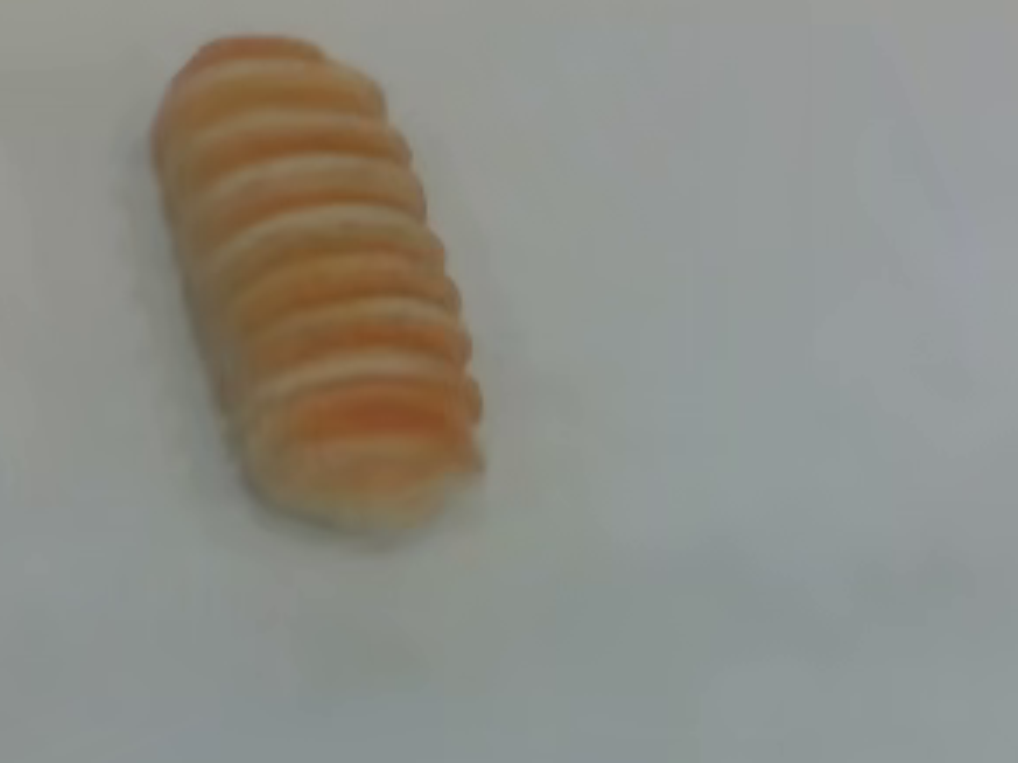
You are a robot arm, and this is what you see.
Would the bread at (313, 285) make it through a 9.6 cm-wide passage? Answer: Yes.
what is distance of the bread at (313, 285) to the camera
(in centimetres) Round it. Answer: 50 cm.
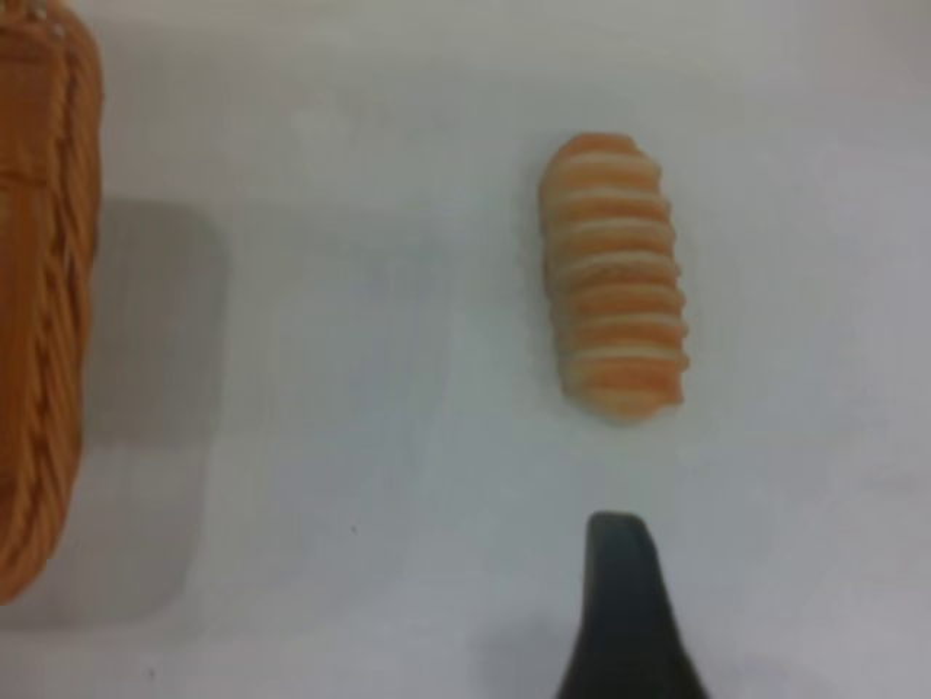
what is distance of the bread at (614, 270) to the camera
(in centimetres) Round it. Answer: 41 cm.
